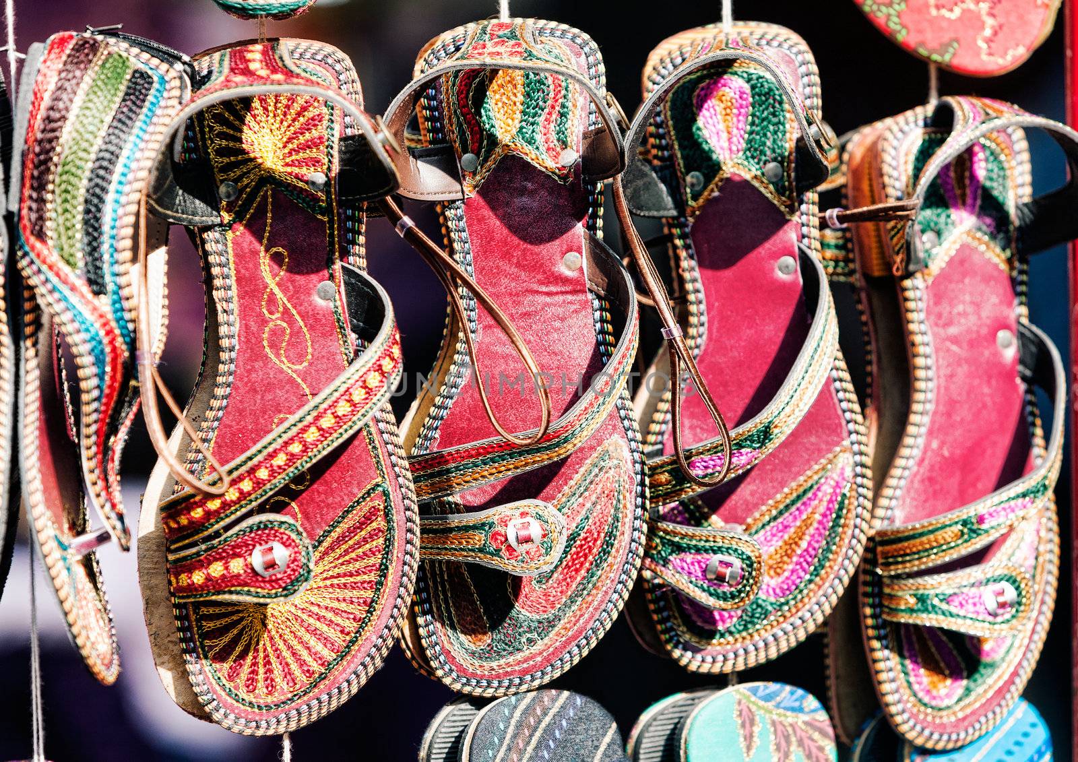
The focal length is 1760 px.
the embroidered sandal seen at [274, 401] actual length = 9.9 inches
the embroidered sandal seen at [274, 401] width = 3.5 inches
estimated depth of the thin leather cord seen at [674, 347] = 26.4 inches
the thin leather cord seen at [674, 347] longest visible dimension = 4.8 inches
